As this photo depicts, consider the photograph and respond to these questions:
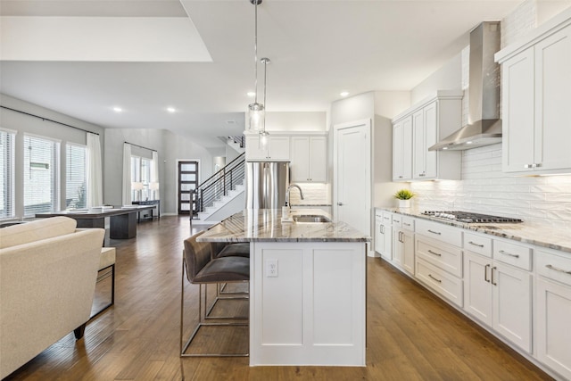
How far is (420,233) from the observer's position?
3.35m

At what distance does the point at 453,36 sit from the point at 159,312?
434 centimetres

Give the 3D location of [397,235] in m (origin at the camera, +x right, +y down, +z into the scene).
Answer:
(1.57, 0.63, 4.01)

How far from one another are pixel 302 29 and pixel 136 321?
3376mm

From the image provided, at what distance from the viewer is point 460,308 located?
2668 millimetres

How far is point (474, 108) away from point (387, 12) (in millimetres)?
1381

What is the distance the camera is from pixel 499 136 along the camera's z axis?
2674 mm

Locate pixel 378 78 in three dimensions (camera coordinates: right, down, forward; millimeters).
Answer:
(1463, -1750, 4488)

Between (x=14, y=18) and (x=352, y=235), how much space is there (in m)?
5.13

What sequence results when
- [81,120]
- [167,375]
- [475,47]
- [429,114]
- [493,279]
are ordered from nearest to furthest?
[167,375] → [493,279] → [475,47] → [429,114] → [81,120]

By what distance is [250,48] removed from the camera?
354 cm

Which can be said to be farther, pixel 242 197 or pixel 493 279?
pixel 242 197

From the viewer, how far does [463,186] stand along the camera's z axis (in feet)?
11.6

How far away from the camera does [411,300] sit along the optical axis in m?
3.13

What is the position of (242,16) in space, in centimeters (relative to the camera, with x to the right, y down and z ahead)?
(-44, -175, 288)

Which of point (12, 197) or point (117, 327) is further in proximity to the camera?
point (12, 197)

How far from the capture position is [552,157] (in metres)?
2.01

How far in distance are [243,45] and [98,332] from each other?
3.31 metres

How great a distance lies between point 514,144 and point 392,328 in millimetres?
1857

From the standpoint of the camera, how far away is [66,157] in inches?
275

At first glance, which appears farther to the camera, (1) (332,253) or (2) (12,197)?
(2) (12,197)

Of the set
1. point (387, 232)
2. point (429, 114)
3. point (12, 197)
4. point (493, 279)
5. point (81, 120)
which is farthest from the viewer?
point (81, 120)

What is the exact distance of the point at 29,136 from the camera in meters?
5.94
